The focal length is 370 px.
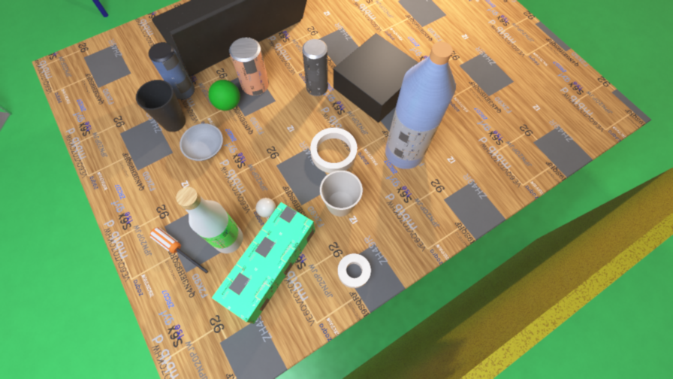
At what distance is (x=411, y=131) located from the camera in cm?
67.8

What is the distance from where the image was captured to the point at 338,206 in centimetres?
77.6

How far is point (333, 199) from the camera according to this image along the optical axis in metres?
0.781

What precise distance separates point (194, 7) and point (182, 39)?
1.022ft

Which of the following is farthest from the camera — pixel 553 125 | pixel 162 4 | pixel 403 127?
pixel 162 4

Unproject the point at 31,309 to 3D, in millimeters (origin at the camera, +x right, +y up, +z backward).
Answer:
(-1134, -445, -1375)

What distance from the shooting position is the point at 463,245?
0.749m

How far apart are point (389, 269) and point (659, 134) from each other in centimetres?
172.5

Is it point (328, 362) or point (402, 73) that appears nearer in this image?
point (402, 73)

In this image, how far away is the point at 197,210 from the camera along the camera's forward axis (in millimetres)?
558

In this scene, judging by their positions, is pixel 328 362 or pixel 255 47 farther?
pixel 328 362

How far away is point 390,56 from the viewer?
0.850 m

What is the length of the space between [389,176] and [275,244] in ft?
0.956

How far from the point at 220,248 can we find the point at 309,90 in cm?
41.6

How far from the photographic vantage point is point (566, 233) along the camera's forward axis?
1028 mm

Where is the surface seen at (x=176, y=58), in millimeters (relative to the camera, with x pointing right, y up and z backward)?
(-339, 277, -783)

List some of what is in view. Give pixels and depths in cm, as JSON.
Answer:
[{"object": "screwdriver", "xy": [171, 244], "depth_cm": 72.2}, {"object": "bowl", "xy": [201, 142], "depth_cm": 83.3}, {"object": "cup", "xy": [341, 192], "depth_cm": 78.8}, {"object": "can", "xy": [249, 65], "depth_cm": 79.2}]

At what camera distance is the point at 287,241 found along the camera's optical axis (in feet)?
2.239
